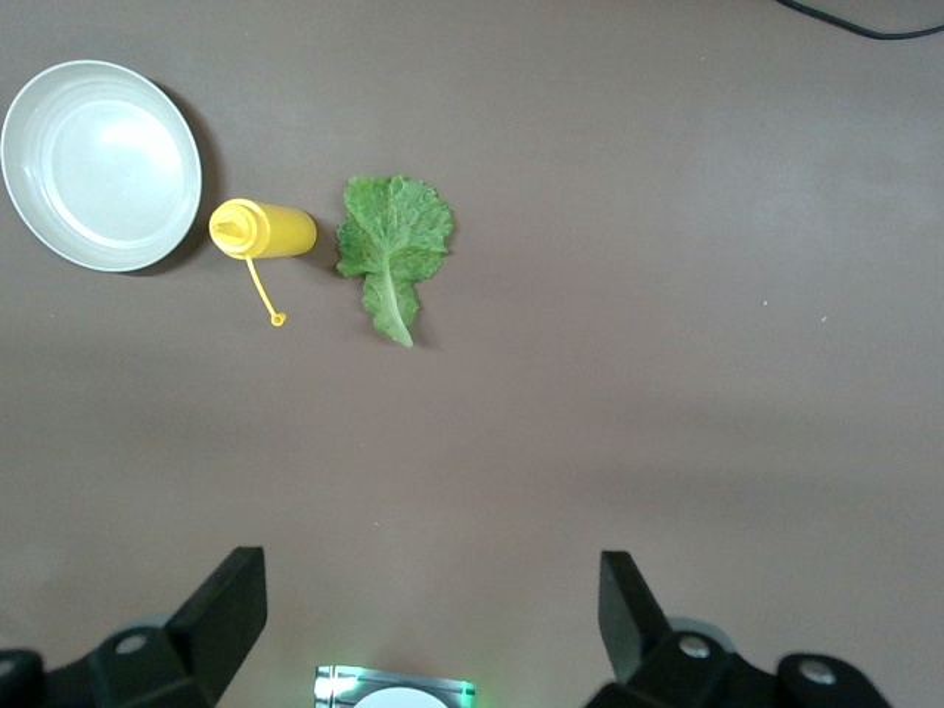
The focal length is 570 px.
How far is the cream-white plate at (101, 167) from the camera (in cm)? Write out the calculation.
Physical span ~ 20.1 cm
Edges: (101, 62), (101, 270)
Span in the image = 270 - 62 = 208 px
Depth = focal length * physical span / span in the image = 570 * 20.1 / 208 = 55.1 cm
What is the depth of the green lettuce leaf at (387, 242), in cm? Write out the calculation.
Physical span ~ 13.8 cm
Edges: (363, 307), (412, 178)
Span in the image = sqrt((412 - 363)**2 + (307 - 178)**2) = 138 px
Depth = focal length * physical span / span in the image = 570 * 13.8 / 138 = 57.0 cm
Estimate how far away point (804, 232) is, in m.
0.58
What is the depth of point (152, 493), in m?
0.66
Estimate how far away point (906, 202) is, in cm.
56.8
